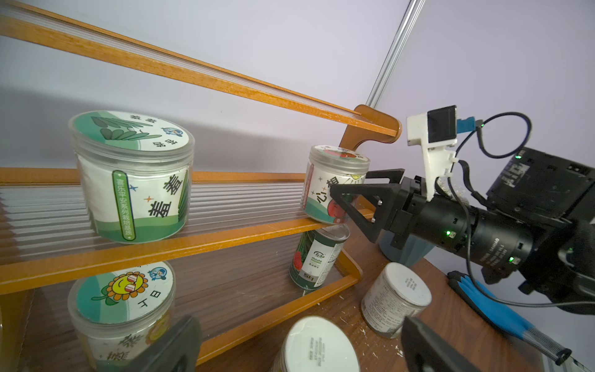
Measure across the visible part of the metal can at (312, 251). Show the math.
Physical span ~ 6.7 cm
Edge pixels: (298, 244), (334, 263)
Span in pixels = sqrt((334 - 298)**2 + (263 - 244)**2) = 41 px
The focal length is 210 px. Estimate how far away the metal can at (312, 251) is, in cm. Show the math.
Depth = focal length * physical span / span in pixels = 210 * 6.7 / 41 = 34.3 cm
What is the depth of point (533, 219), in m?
0.19
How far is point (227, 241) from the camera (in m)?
0.22
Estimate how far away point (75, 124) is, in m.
0.15
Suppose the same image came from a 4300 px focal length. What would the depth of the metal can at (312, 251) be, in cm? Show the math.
Depth = focal length * physical span / span in pixels = 4300 * 6.7 / 41 = 702.7 cm
